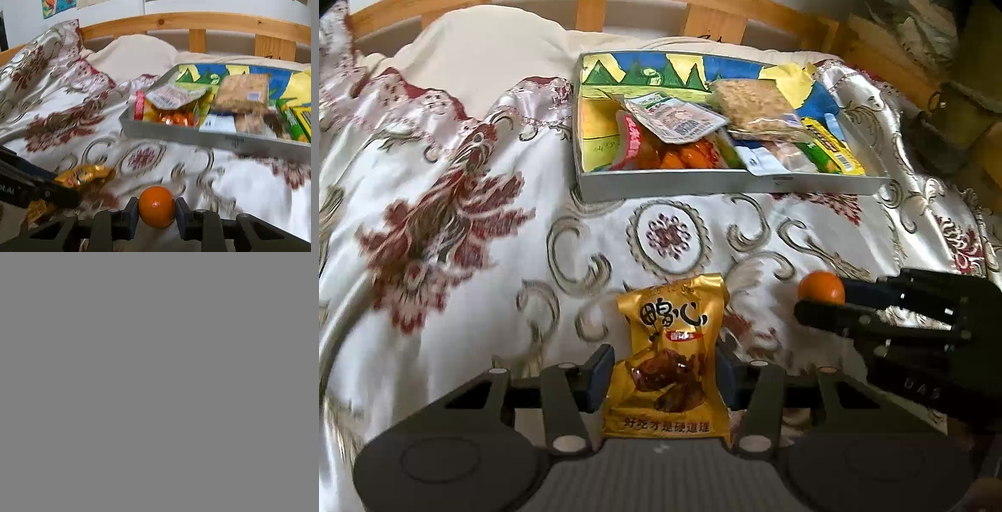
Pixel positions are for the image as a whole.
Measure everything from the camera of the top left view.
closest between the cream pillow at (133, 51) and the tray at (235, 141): tray
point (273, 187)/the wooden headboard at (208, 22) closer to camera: point (273, 187)
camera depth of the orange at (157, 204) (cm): 12.7
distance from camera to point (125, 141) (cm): 31.6
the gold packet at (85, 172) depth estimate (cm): 19.2
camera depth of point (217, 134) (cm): 23.8
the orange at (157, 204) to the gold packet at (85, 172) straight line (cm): 9.7
